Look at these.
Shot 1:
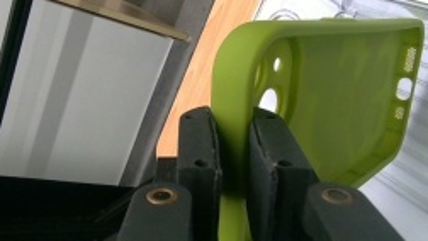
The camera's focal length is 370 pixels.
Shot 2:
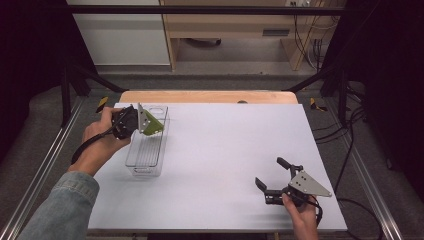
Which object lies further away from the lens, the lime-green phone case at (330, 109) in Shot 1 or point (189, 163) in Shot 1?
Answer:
The lime-green phone case at (330, 109) in Shot 1
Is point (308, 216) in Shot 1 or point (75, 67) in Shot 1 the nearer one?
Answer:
Point (308, 216) in Shot 1
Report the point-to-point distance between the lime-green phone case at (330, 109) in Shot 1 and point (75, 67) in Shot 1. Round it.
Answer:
1.30 m
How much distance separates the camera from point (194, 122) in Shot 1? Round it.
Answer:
0.09 m
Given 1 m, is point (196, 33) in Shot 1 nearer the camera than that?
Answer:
No
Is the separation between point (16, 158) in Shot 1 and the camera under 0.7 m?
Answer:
No
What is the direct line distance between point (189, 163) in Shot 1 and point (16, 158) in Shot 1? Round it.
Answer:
1.48 m
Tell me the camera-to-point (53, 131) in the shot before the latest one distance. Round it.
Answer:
1.37 m
